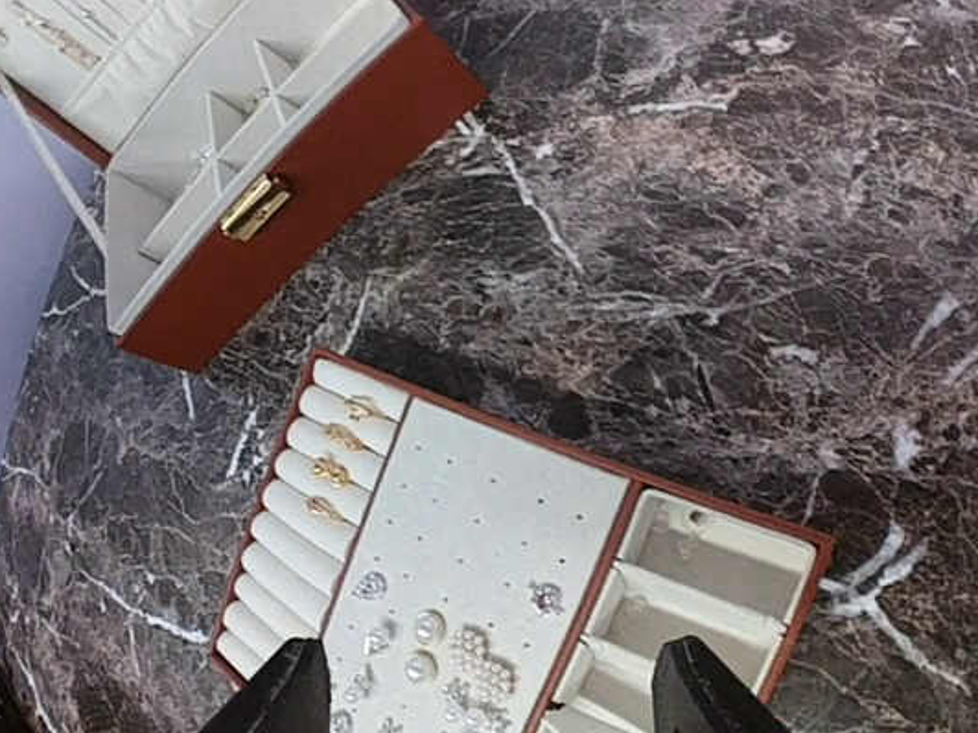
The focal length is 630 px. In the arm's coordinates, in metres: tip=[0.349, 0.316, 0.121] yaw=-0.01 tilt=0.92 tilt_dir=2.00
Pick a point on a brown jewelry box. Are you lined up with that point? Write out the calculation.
Brown jewelry box: pixel (328, 372)
Going straight down, the gripper lands at: (648, 624)
Error right in the picture ~ -0.127 m
Error up in the picture ~ 0.099 m
Picture right, in the arm's axes = (cos(yaw), sin(yaw)) = (cos(-0.01), sin(-0.01)) = (1.000, -0.010)
Picture up, in the arm's axes = (-sin(yaw), cos(yaw)) = (0.010, 1.000)
Move = error right * picture right + error up * picture up = -0.127 * (1.000, -0.010) + 0.099 * (0.010, 1.000) = (-0.126, 0.100) m
Target = tip + move = (0.349, 0.316) + (-0.126, 0.100) = (0.223, 0.416) m
Length of the move = sqrt((-0.126)**2 + 0.100**2) = 0.161 m
Lined up (within 0.02 m)? 0.161 >= 0.02, so no
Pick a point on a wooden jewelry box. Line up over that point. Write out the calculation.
Wooden jewelry box: pixel (218, 54)
Going straight down, the gripper lands at: (648, 624)
Error right in the picture ~ -0.234 m
Error up in the picture ~ 0.327 m
Picture right, in the arm's axes = (cos(yaw), sin(yaw)) = (cos(-0.01), sin(-0.01)) = (1.000, -0.010)
Picture up, in the arm's axes = (-sin(yaw), cos(yaw)) = (0.010, 1.000)
Move = error right * picture right + error up * picture up = -0.234 * (1.000, -0.010) + 0.327 * (0.010, 1.000) = (-0.231, 0.329) m
Target = tip + move = (0.349, 0.316) + (-0.231, 0.329) = (0.118, 0.645) m
Length of the move = sqrt((-0.231)**2 + 0.329**2) = 0.402 m
Lined up to begin with (within 0.02 m)? 0.402 >= 0.02, so no
